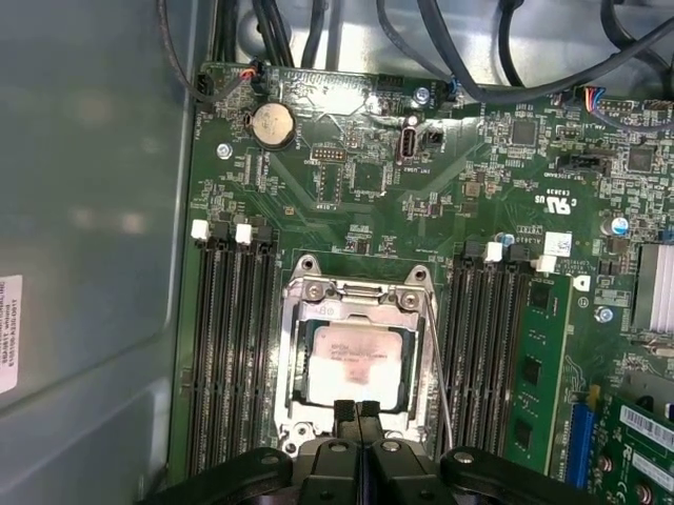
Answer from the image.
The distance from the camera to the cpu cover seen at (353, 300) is 0.202 m.
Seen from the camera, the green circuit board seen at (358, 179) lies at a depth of 0.206 m.
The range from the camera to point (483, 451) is 0.109 m.
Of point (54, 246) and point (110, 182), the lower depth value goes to point (54, 246).
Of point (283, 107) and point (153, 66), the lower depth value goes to point (153, 66).
